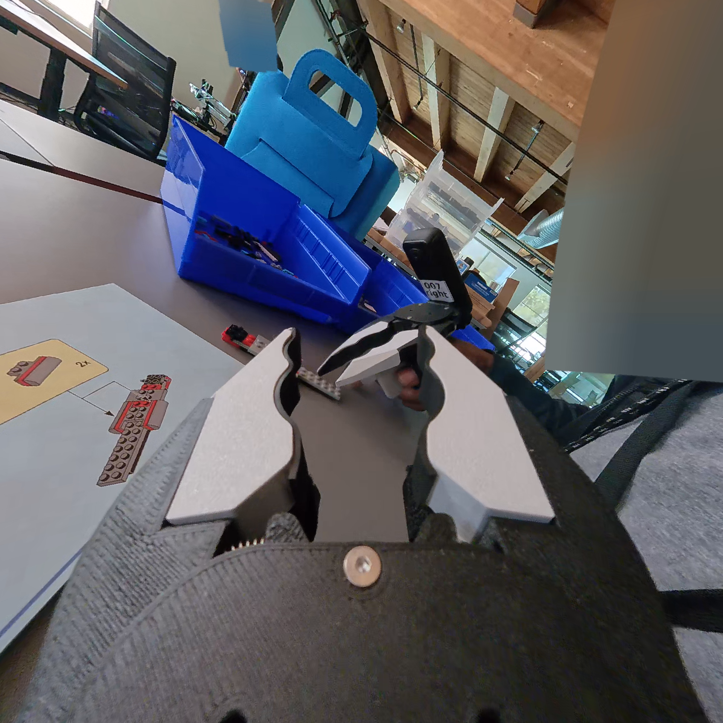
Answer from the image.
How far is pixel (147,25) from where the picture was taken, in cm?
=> 298.4
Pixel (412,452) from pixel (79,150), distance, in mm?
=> 560
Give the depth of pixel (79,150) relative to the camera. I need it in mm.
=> 392
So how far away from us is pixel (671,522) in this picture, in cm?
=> 19.6
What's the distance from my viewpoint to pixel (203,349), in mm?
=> 237
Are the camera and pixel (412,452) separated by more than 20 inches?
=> Nope.
